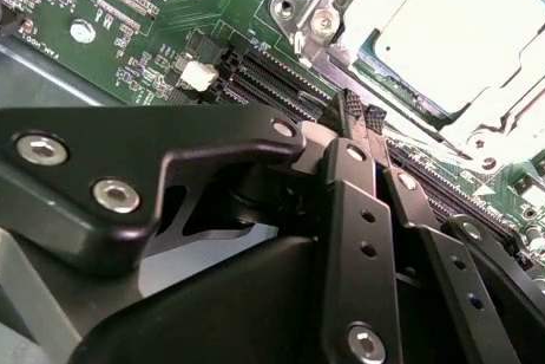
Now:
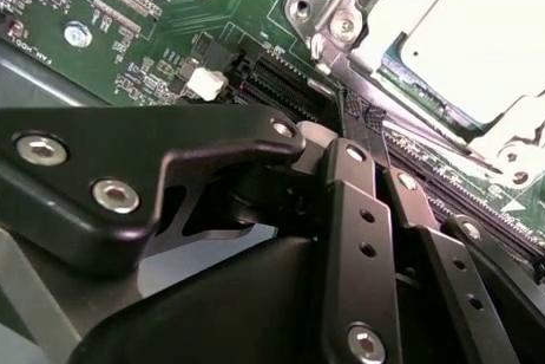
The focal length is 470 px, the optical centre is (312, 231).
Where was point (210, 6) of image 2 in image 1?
[202, 5]
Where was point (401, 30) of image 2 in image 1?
[375, 27]
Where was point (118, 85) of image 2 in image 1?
[119, 78]
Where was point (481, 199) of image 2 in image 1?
[454, 184]
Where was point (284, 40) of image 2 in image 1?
[270, 37]
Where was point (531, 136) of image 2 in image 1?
[497, 124]
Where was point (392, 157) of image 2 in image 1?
hidden
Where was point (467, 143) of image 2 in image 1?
[438, 131]
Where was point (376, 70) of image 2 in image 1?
[353, 63]
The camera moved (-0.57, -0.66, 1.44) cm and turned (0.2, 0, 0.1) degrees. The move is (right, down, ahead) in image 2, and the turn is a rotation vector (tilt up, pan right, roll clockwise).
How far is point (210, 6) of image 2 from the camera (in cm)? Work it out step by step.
Match in image 1: (202, 5)
Lens distortion: small
Corrected for the turn = (202, 5) rotated by (-0.2, 0, -0.1) degrees = (202, 7)
Shift in x = 202 − 210 = -8 px, too small to triangulate
Depth by eye ≈ 13.7 cm
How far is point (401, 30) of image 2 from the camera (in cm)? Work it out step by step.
Match in image 1: (375, 27)
Lens distortion: small
Corrected for the turn = (375, 27) rotated by (-0.2, 0, -0.1) degrees = (375, 29)
Shift in x = 375 − 401 = -26 px
Pixels from centre = 375 − 312 = 63 px
Depth = (focal length × move right − pixels from centre × move ahead) / shift = (470 × (-0.57) − 63 × 1.44) / (-26) = (-267.9 − 90.72) / (-26) = -358.62 / (-26) = 13.8 cm
